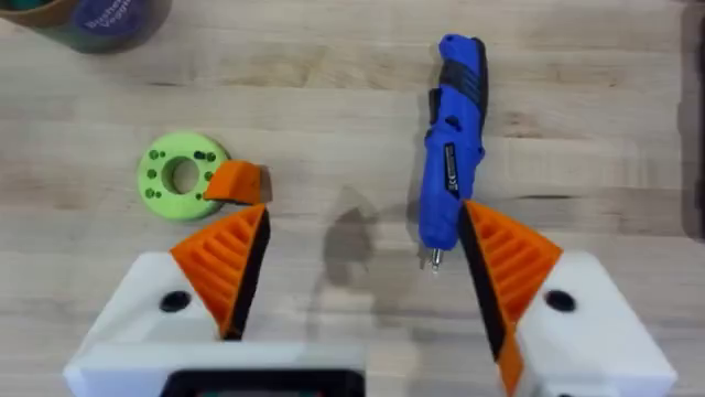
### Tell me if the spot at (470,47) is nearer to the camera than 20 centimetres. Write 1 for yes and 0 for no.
0

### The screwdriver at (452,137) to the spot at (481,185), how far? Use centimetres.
6.6 centimetres.

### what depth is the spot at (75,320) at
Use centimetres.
40.4 centimetres.

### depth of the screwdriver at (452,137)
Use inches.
14.3 inches.

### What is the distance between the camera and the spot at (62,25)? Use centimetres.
35.4 centimetres.

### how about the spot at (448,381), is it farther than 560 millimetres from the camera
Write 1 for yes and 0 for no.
0

